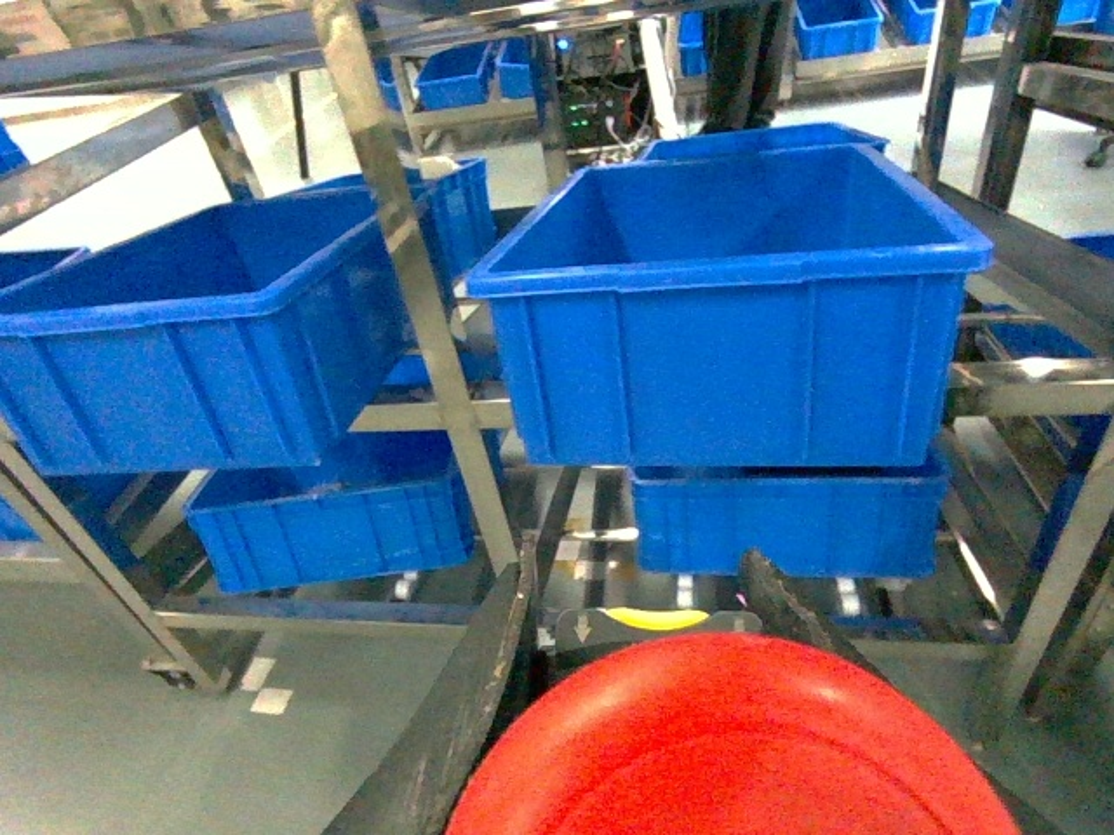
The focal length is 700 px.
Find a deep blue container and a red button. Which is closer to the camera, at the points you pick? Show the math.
Deep blue container: at (730, 331), depth ≈ 51.1 cm
Red button: at (730, 748), depth ≈ 6.5 cm
Depths: 6.5 < 51.1
Closer to the camera: red button
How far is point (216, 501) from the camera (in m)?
1.151
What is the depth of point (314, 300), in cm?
64.7
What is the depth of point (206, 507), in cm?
111.4
